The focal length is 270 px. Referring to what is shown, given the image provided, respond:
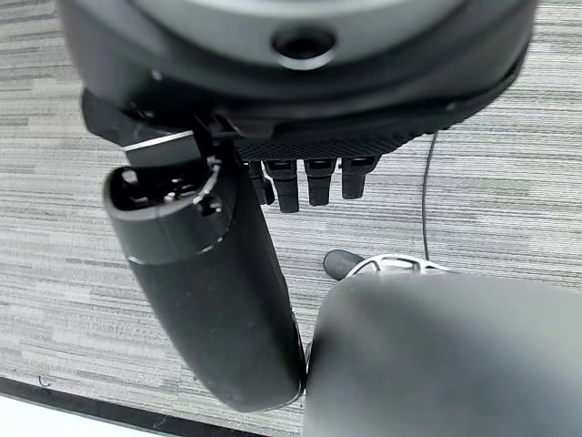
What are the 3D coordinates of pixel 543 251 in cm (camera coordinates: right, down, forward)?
(48.7, 4.4, 53.3)

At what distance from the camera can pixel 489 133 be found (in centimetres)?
54.5

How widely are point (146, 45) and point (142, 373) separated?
788 mm

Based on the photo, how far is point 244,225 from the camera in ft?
0.214

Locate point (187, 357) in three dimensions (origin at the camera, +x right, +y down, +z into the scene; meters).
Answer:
(-0.029, 0.036, 0.077)

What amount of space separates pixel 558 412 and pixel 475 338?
0.86 inches

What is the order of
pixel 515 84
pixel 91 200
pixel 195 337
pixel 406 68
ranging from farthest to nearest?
pixel 91 200 > pixel 515 84 > pixel 195 337 > pixel 406 68

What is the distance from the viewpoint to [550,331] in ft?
0.231

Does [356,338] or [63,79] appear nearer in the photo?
[356,338]

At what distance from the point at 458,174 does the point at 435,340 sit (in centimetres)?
58.0

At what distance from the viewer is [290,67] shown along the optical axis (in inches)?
1.87

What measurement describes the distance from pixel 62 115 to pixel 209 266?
36.01 inches

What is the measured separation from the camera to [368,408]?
0.228 feet

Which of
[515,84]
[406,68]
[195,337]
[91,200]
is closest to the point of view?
[406,68]

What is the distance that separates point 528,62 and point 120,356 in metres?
1.086

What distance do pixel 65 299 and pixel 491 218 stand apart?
1001mm

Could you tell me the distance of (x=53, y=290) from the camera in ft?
2.321

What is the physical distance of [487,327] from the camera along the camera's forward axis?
0.247 feet

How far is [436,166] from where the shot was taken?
562mm

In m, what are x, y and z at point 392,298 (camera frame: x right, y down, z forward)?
(0.036, 0.025, 0.098)

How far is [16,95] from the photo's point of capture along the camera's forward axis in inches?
29.24

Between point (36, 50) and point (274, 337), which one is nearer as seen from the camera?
point (274, 337)
